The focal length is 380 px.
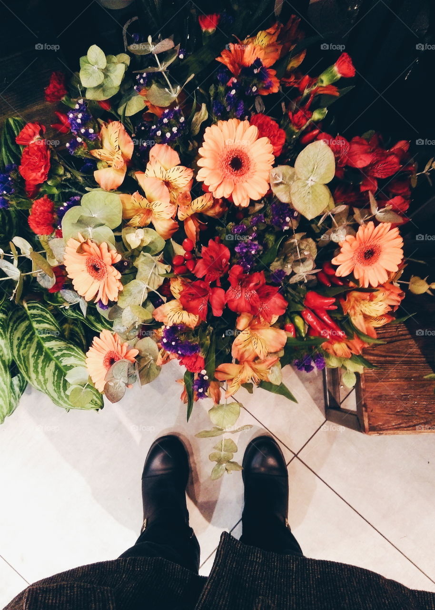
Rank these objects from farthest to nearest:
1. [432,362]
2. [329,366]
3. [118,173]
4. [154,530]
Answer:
1. [154,530]
2. [432,362]
3. [329,366]
4. [118,173]

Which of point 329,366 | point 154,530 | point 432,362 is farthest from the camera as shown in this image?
point 154,530

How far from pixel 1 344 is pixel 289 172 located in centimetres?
78

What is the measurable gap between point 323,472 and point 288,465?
13cm

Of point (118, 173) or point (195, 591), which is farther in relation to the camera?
point (195, 591)

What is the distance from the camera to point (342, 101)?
3.36 feet

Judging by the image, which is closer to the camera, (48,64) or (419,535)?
(48,64)

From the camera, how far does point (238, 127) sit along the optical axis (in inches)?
24.7

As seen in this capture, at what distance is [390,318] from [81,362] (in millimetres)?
680

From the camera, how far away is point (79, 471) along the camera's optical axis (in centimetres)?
140

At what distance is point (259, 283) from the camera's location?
0.64 metres

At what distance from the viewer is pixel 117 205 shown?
628 millimetres

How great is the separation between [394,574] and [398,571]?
19 mm

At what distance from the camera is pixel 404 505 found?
53.7 inches

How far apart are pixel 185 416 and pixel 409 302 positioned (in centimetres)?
84

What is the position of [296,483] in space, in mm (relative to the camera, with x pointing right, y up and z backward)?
(288, -649, -1392)

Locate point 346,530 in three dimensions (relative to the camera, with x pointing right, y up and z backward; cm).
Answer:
(46, -80, -137)

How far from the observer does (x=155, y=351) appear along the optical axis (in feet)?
2.46

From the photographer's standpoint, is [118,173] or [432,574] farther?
[432,574]

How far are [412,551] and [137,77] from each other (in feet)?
5.46

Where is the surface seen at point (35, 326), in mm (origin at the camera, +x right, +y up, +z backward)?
(-432, -51, -910)

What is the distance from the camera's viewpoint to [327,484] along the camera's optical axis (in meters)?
1.38

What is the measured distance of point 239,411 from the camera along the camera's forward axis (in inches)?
30.3
